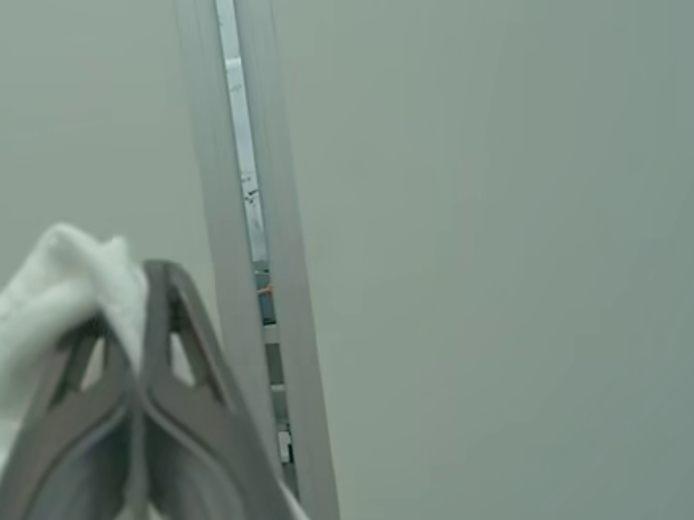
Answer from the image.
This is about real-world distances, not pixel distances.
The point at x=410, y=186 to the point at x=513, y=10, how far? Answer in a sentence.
Between the point at x=410, y=186 and the point at x=513, y=10, the distance is 12.6 centimeters.
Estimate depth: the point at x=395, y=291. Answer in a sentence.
The camera is separated from the point at x=395, y=291 by 54.5 centimeters.
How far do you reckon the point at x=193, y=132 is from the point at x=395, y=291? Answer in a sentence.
Measured point to point, the point at x=193, y=132 and the point at x=395, y=291 are 16.8 centimeters apart.
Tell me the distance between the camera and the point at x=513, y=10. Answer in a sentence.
The z-distance from the camera to the point at x=513, y=10 is 53.7 centimeters.
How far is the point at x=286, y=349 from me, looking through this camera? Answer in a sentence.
In this image, the depth of the point at x=286, y=349 is roughly 53.9 centimeters.
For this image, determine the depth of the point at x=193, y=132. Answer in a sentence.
The camera is separated from the point at x=193, y=132 by 52.7 centimeters.
